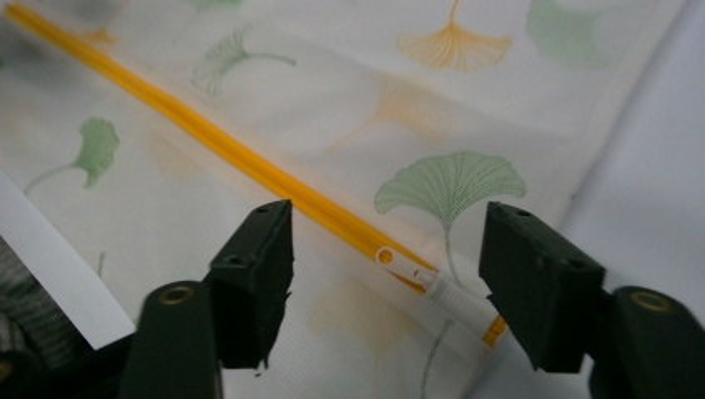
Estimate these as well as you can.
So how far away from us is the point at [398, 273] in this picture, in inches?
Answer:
Roughly 5.6 inches from the viewpoint.
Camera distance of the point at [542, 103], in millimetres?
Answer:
Close to 163 millimetres.
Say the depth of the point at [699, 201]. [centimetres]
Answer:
I'd say 13.2 centimetres.
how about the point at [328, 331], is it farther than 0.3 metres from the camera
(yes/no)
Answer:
No.
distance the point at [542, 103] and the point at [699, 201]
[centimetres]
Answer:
approx 6.8 centimetres
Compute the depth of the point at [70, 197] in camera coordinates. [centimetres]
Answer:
Close to 20.1 centimetres.
